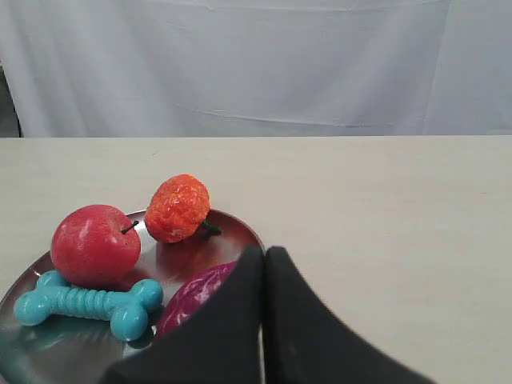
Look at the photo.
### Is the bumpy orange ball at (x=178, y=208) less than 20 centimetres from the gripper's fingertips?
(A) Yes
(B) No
B

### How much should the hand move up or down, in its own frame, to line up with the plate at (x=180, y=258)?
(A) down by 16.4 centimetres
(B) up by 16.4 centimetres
A

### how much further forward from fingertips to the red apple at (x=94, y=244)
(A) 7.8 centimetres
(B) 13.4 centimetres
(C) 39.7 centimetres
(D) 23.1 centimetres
D

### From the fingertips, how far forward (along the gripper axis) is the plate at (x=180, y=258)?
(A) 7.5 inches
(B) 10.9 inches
B

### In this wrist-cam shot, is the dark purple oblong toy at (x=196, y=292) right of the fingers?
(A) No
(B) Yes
A

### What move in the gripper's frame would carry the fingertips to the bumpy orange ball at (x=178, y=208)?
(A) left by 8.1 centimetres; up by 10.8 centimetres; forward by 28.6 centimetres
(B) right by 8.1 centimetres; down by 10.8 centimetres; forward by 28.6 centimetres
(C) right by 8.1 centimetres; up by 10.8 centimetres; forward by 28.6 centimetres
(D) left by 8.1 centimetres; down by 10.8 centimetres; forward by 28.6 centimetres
D

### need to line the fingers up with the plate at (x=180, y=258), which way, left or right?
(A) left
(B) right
A

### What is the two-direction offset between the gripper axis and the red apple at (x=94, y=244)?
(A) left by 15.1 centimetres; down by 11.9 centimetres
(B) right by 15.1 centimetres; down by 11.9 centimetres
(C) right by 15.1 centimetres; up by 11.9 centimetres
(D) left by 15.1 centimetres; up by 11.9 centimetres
A

